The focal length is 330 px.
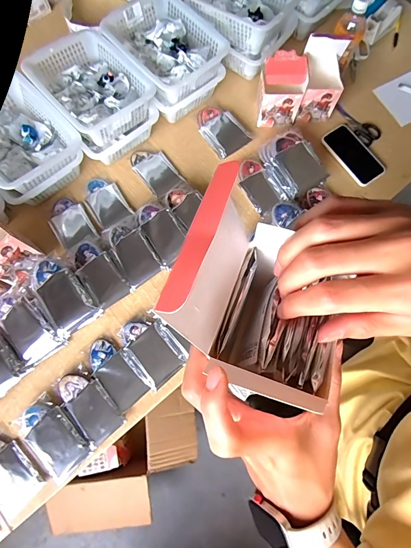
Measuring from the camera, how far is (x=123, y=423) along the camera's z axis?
0.662 m

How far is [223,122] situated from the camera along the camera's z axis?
819 millimetres

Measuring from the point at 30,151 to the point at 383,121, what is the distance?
0.875 meters

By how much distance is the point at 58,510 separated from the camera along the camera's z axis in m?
1.080

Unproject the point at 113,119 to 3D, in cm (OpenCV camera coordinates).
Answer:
(-19.3, -32.4, 68.6)

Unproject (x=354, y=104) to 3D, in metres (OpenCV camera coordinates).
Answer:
(0.397, -0.453, 0.872)

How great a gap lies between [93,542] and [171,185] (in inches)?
52.48

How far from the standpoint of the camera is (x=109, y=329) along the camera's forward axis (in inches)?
28.11

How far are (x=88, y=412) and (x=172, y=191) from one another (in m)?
0.503

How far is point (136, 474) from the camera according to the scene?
1098 millimetres

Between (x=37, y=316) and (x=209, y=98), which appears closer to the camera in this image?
(x=37, y=316)

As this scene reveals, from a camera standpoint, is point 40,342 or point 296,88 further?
point 296,88

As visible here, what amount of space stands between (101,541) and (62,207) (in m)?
1.245

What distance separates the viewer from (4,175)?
0.671m

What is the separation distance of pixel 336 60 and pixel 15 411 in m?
1.024

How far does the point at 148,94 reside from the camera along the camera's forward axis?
0.688 meters

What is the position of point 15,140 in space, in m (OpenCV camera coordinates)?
(-0.410, -0.289, 0.706)

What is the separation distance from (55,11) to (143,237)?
68.2 cm

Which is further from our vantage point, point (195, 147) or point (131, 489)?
point (131, 489)

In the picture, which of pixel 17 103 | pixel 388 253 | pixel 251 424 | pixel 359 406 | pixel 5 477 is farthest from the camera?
pixel 17 103

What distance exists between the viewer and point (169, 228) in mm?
737

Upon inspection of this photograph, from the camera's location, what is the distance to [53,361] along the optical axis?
68.9cm

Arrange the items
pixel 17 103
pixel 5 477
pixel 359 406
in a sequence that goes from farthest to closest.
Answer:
pixel 17 103
pixel 5 477
pixel 359 406
